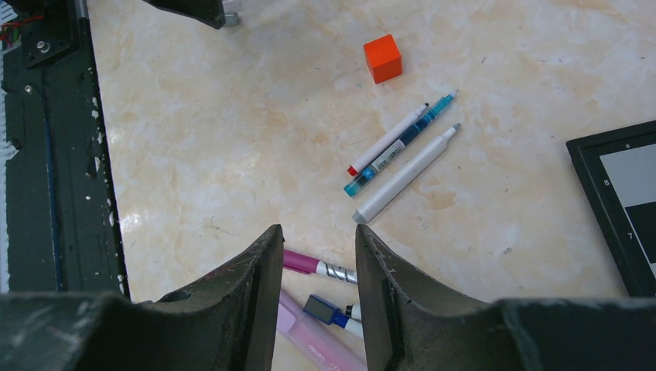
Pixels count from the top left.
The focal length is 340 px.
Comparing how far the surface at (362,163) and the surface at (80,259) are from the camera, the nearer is the surface at (362,163).
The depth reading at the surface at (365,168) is 0.271 m.
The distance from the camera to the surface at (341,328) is 0.247 m.
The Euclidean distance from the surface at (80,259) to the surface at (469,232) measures 0.346 m.
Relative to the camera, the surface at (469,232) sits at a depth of 0.245 m.
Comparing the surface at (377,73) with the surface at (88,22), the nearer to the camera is the surface at (377,73).
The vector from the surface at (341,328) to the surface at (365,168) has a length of 0.125 m.
